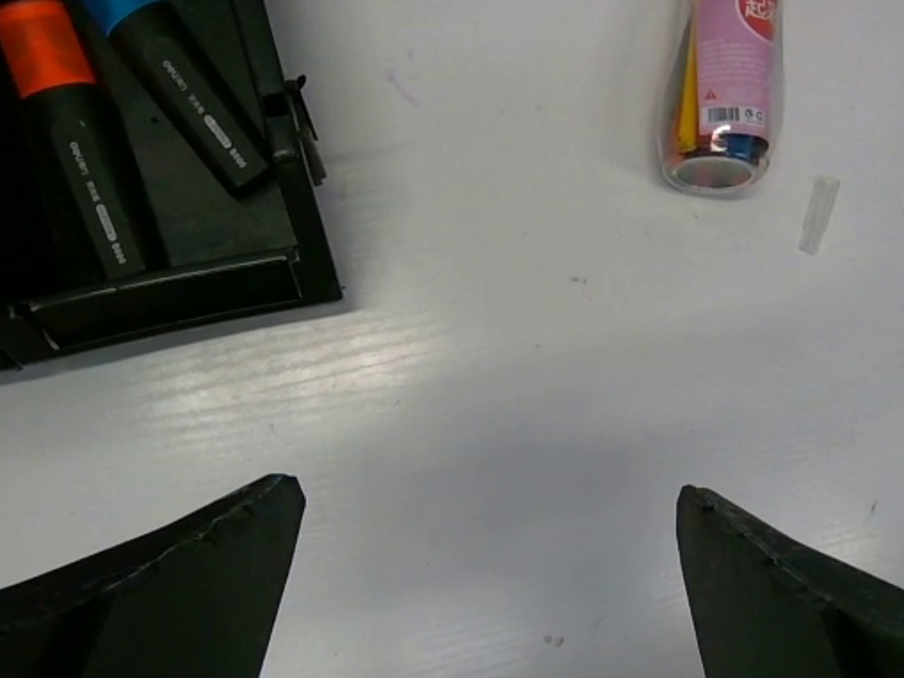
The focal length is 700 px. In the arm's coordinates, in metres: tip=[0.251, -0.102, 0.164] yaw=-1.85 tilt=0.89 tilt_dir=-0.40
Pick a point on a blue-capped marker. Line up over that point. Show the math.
Blue-capped marker: pixel (146, 31)
Where the gripper would land: (447, 457)
Error right in the image ~ -0.116 m
Error up in the image ~ 0.161 m
Image right, in the arm's axes = (cos(yaw), sin(yaw)) = (cos(-1.85), sin(-1.85)) = (-0.276, -0.961)
Image up, in the arm's axes = (-sin(yaw), cos(yaw)) = (0.961, -0.276)
Move = error right * image right + error up * image up = -0.116 * (-0.276, -0.961) + 0.161 * (0.961, -0.276) = (0.187, 0.067) m
Target = tip + move = (0.251, -0.102) + (0.187, 0.067) = (0.438, -0.035) m
Length of the move = sqrt(0.187**2 + 0.067**2) = 0.199 m
Lined up already (within 0.02 m)? 0.199 >= 0.02, so no
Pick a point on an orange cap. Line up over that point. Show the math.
Orange cap: pixel (36, 31)
Where the gripper would land: (447, 457)
Error right in the image ~ -0.155 m
Error up in the image ~ 0.159 m
Image right, in the arm's axes = (cos(yaw), sin(yaw)) = (cos(-1.85), sin(-1.85)) = (-0.276, -0.961)
Image up, in the arm's axes = (-sin(yaw), cos(yaw)) = (0.961, -0.276)
Move = error right * image right + error up * image up = -0.155 * (-0.276, -0.961) + 0.159 * (0.961, -0.276) = (0.196, 0.105) m
Target = tip + move = (0.251, -0.102) + (0.196, 0.105) = (0.447, 0.003) m
Length of the move = sqrt(0.196**2 + 0.105**2) = 0.222 m
Lined up already (within 0.02 m)? 0.222 >= 0.02, so no
